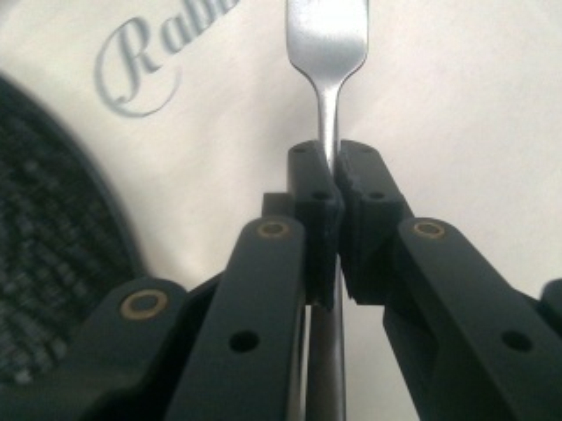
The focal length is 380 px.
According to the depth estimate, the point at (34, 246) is 12.0 centimetres from the camera.
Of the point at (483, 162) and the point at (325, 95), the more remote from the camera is the point at (483, 162).
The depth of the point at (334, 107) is 12.6 centimetres.
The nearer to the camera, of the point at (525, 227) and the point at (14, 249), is the point at (14, 249).
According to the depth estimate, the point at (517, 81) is 16.2 centimetres from the camera.
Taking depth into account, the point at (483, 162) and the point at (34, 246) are 16.9 centimetres apart.
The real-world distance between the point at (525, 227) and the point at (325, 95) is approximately 10.7 centimetres.
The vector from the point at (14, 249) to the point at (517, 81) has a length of 20.3 centimetres.
